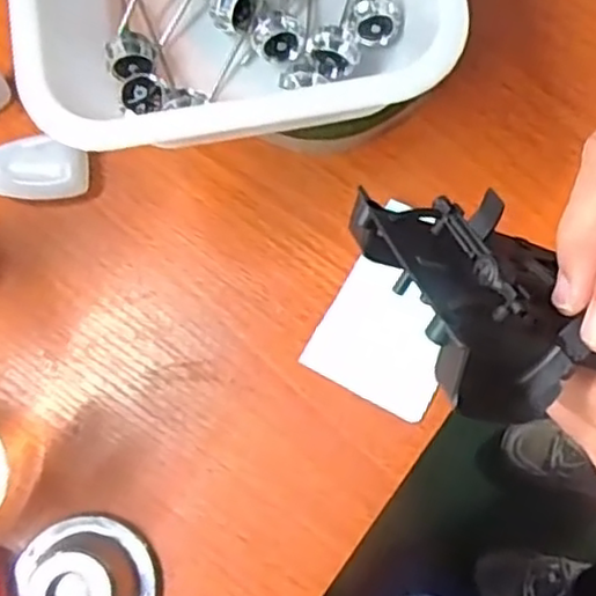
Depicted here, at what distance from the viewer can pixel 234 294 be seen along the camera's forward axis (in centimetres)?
42.3

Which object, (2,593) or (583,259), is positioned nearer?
(583,259)

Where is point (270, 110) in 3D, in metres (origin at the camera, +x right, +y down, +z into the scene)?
(-0.011, -0.075, 0.310)

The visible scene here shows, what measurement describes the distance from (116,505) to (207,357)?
88 millimetres

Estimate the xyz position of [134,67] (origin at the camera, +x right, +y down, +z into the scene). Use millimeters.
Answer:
(-76, -109, 376)

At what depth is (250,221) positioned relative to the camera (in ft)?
1.412

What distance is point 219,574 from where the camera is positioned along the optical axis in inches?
15.32

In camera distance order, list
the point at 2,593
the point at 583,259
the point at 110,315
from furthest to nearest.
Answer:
the point at 110,315, the point at 2,593, the point at 583,259

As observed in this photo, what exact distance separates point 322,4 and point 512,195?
0.465 ft

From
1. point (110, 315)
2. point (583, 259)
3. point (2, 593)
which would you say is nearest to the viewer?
point (583, 259)

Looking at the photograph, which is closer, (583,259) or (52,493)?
(583,259)

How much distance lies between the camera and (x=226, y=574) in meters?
0.389

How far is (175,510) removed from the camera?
0.400m

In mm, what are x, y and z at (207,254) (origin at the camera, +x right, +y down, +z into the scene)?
(-49, -24, 430)

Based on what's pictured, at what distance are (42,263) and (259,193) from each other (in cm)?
12.5

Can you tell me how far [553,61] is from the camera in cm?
43.0

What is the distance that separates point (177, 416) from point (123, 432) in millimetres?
29

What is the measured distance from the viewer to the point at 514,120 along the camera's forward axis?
425 millimetres

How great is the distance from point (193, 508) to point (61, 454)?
7.5cm

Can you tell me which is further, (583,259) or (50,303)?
(50,303)

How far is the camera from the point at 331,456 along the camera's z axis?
1.297 feet

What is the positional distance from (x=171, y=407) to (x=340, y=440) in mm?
91

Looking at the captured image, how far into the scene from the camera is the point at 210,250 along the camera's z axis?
1.410ft
